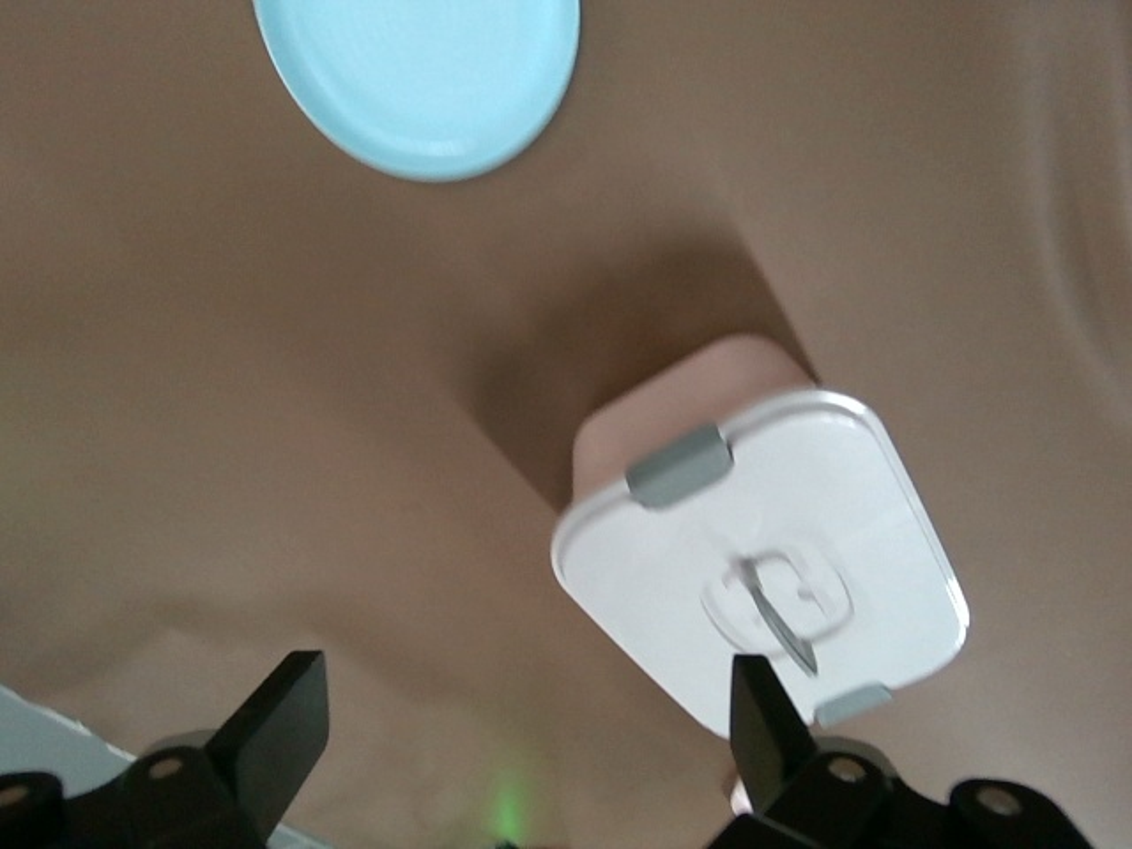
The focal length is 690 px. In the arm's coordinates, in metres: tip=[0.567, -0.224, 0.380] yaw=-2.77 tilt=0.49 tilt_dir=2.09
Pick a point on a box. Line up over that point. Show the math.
Box: pixel (883, 513)
Spot straight below the gripper: (509, 227)
Offset right in the picture ~ 0.239 m
Offset up in the picture ~ -0.159 m
Picture right, in the arm's axes = (cos(yaw), sin(yaw)) = (cos(-2.77), sin(-2.77)) = (-0.932, -0.363)
Picture up, in the arm's axes = (-sin(yaw), cos(yaw)) = (0.363, -0.932)
Move = offset right * picture right + offset up * picture up = 0.239 * (-0.932, -0.363) + (-0.159) * (0.363, -0.932) = (-0.280, 0.061) m
Goal = tip + move = (0.567, -0.224) + (-0.280, 0.061) = (0.287, -0.163) m
Distance to move = sqrt((-0.280)**2 + 0.061**2) = 0.287 m
Lined up to begin with (within 0.02 m)? 0.287 >= 0.02, so no
